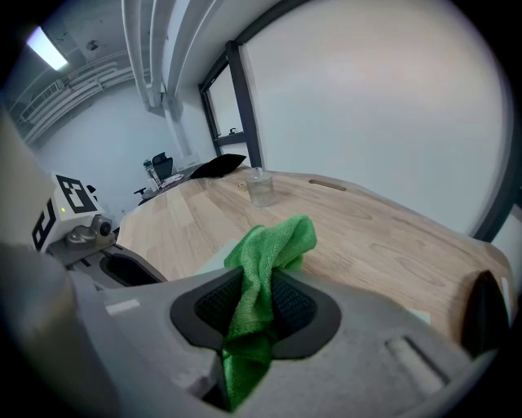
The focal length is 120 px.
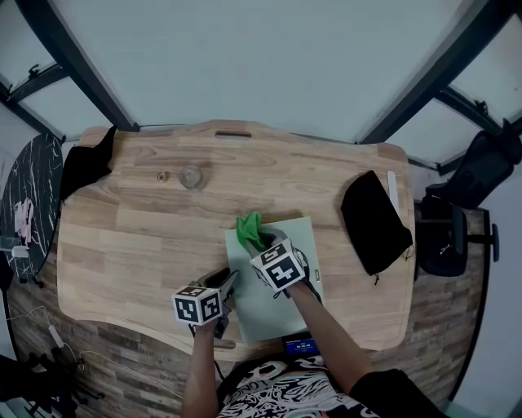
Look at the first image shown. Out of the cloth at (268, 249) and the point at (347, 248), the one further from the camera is the point at (347, 248).
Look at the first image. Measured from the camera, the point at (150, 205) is 50.6cm away.
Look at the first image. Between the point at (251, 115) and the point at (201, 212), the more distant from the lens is the point at (251, 115).
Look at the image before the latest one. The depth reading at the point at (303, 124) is 65.7cm.
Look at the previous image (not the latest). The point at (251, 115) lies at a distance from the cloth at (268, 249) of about 114.3cm.
